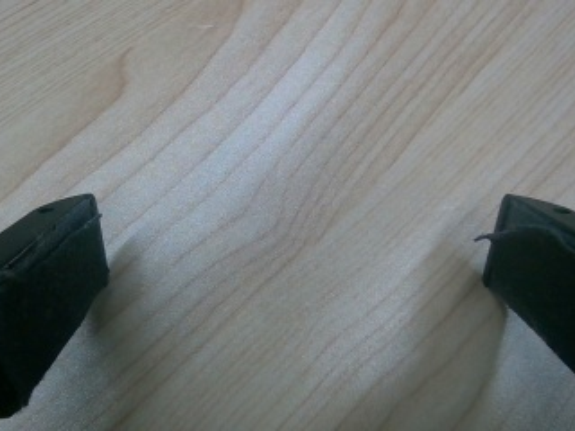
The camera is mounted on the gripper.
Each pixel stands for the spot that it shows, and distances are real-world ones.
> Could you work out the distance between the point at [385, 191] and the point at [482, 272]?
Somewhere around 3.2 centimetres.
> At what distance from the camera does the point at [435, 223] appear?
10.8 centimetres or so.
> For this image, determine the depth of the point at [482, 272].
Roughly 10.4 centimetres from the viewpoint.
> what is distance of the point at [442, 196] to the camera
Depth: 11.1 centimetres.
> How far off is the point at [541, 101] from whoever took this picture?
The depth is 12.7 centimetres.
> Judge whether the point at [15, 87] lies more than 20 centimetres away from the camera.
No
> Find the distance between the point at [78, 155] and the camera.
Close to 11.0 centimetres.
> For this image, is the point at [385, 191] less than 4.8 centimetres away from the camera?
No
